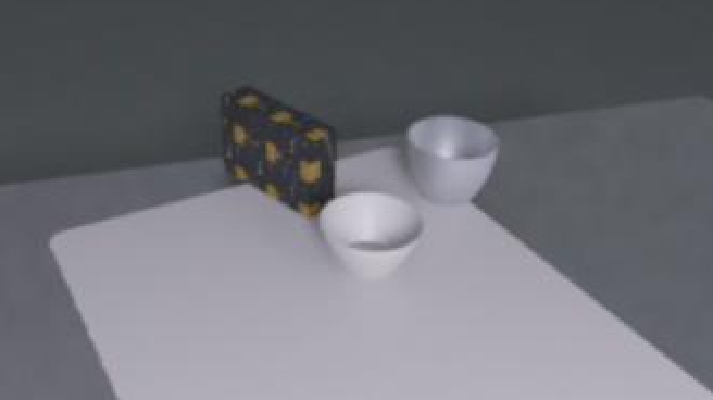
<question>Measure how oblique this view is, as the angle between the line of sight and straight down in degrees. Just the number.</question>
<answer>57</answer>
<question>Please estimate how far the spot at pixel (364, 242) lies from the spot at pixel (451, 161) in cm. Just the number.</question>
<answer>12.2</answer>
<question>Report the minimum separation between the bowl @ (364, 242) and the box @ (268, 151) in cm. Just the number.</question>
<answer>4.2</answer>
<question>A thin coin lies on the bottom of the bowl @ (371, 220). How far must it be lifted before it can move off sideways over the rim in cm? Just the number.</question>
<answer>4.5</answer>
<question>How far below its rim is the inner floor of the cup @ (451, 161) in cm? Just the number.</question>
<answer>6.6</answer>
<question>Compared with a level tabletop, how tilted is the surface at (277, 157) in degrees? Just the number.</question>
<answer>90</answer>
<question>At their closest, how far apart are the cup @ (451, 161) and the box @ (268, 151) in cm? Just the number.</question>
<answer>8.2</answer>
